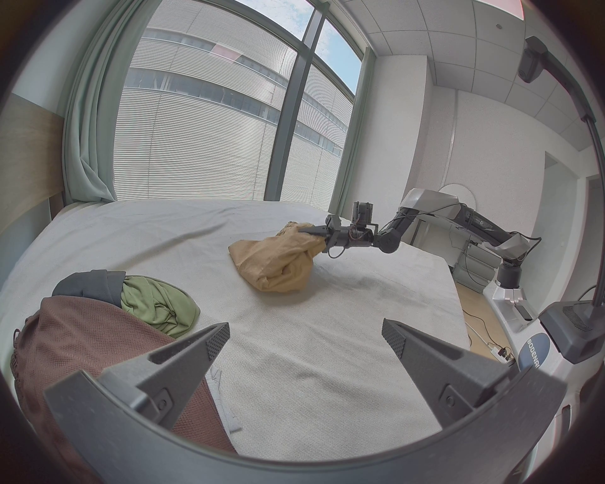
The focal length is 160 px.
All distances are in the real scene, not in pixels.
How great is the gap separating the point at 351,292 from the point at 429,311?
0.24m

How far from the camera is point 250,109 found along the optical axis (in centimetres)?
106.8

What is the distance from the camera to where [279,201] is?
1.52 m

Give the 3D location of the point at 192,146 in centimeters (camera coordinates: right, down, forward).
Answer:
(-75.0, -65.1, 87.9)

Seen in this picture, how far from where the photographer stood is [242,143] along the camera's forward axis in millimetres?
1156

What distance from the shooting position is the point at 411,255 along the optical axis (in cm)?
81.4

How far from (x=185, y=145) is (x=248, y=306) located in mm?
1169

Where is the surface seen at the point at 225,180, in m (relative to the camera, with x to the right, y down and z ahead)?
(-0.608, -0.492, 1.175)

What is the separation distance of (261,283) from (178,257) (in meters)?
0.24

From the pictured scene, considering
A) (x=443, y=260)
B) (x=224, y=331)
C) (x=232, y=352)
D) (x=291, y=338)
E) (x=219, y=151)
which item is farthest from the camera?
(x=219, y=151)

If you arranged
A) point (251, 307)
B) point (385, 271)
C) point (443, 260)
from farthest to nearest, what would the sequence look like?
point (443, 260)
point (385, 271)
point (251, 307)

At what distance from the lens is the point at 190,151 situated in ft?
2.90

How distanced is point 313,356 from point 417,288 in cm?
44.7

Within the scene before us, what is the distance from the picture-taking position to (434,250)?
81.95 inches

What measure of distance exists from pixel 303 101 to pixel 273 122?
413 mm

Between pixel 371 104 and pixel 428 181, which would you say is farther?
pixel 428 181

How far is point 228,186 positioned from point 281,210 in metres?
0.51

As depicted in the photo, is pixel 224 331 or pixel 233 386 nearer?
pixel 224 331

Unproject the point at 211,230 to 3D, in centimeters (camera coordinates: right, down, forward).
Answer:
(-32.1, -4.3, 53.0)

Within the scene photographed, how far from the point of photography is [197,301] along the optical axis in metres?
0.25

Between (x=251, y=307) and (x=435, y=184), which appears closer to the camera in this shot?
(x=251, y=307)

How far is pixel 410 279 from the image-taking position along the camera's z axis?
0.52m

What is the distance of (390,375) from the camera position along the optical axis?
0.623 feet
